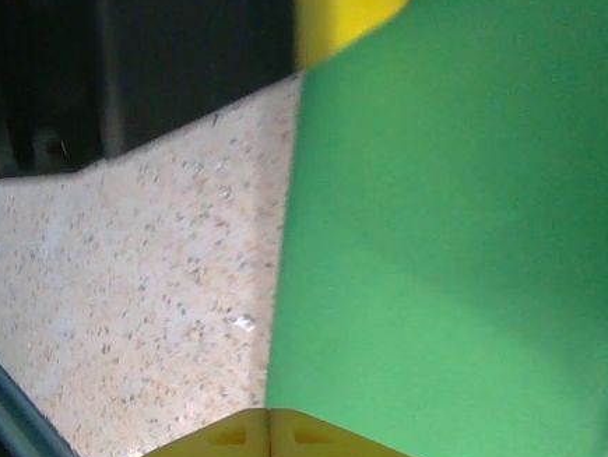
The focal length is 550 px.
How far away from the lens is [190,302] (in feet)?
0.696

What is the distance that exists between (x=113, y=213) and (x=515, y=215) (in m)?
0.178

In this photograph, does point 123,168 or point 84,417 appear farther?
point 84,417

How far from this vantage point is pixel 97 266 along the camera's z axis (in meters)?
0.257

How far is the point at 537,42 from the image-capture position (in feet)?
0.420

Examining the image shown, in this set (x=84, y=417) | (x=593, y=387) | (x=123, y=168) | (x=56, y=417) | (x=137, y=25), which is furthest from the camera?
(x=56, y=417)

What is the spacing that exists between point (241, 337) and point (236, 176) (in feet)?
0.188

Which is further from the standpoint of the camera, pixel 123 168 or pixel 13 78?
pixel 123 168

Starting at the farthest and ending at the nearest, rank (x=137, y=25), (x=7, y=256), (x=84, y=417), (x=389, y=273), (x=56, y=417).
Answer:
(x=7, y=256), (x=56, y=417), (x=84, y=417), (x=389, y=273), (x=137, y=25)

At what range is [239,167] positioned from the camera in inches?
7.55

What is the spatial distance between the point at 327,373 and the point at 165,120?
4.23 inches

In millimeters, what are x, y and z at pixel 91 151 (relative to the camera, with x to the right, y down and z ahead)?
(-37, -13, 92)

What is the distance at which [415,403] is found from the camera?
151mm

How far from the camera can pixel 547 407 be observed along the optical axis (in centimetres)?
13.0

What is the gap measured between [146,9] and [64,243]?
0.735 feet

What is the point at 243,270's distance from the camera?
0.193 m

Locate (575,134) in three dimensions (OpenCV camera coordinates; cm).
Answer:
(5.9, -2.1, 12.4)

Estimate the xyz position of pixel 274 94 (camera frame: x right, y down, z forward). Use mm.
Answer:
(-10, -44, 180)

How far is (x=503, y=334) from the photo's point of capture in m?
0.135

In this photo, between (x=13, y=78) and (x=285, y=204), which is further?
(x=285, y=204)

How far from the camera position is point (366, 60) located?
0.157m

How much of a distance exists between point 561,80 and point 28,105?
4.33 inches

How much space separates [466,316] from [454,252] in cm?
1.6
